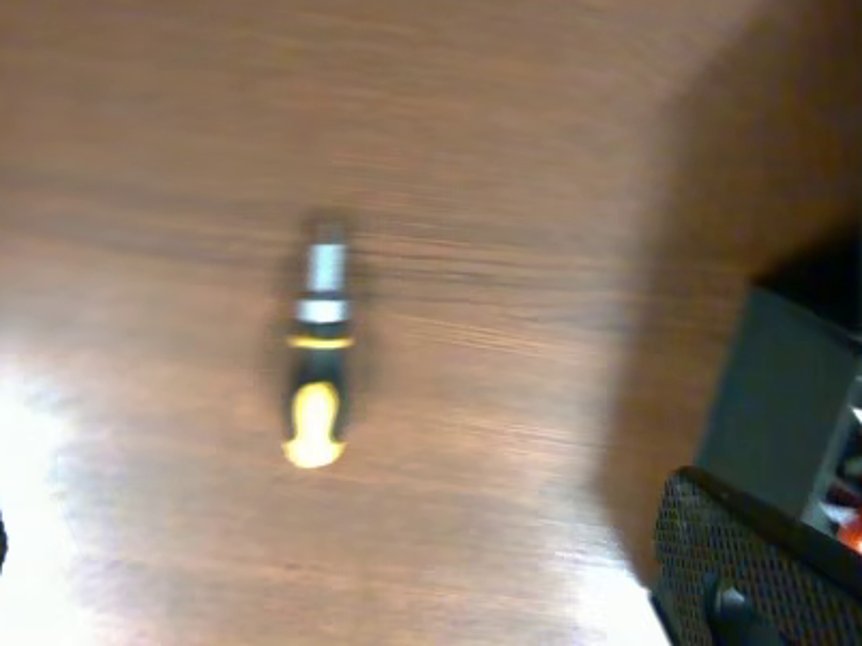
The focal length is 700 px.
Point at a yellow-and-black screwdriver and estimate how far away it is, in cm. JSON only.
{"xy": [320, 342], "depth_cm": 32.7}
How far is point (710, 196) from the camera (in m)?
0.321
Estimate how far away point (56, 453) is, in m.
0.382
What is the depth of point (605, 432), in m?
0.354
